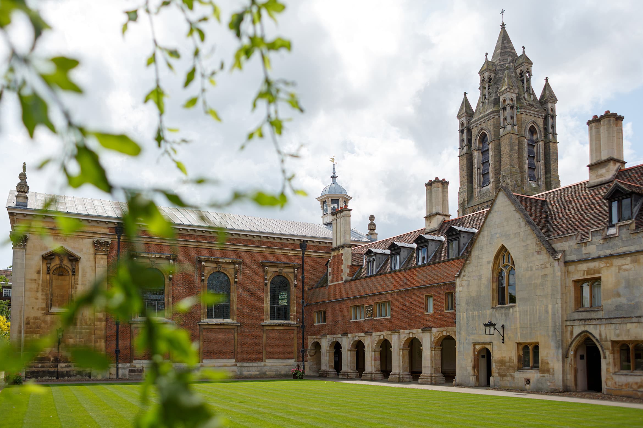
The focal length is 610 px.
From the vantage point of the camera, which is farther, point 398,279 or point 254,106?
point 398,279

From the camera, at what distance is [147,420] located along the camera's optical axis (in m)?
1.74

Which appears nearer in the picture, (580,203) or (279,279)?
(580,203)

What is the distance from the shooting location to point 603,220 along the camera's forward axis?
20531mm

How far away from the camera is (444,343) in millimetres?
32062

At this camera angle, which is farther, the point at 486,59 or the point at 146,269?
the point at 486,59

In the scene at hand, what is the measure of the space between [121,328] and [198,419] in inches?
1371

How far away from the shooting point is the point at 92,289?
165 cm

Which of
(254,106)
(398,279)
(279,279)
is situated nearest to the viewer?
(254,106)

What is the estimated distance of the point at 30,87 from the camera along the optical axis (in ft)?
5.29

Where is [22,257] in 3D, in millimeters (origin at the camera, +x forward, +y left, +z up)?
(31781, 15655, -2296)

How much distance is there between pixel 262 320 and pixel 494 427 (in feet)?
88.4

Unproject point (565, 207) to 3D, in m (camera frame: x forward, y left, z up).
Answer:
(23.19, -9.31, 0.25)

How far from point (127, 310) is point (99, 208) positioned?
3711 centimetres

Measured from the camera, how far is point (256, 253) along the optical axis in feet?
126

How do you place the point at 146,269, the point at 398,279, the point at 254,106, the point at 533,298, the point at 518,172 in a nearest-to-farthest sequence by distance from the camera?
the point at 146,269, the point at 254,106, the point at 533,298, the point at 398,279, the point at 518,172

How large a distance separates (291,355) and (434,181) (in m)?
14.5

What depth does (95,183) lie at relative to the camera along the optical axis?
5.37 ft

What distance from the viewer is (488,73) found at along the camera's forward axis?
60.2 metres

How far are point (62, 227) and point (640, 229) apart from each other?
19.4 metres

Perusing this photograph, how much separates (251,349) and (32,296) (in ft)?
41.7

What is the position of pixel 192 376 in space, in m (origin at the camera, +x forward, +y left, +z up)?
(1.79, 0.38, -0.48)

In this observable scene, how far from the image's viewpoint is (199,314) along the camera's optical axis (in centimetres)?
3600
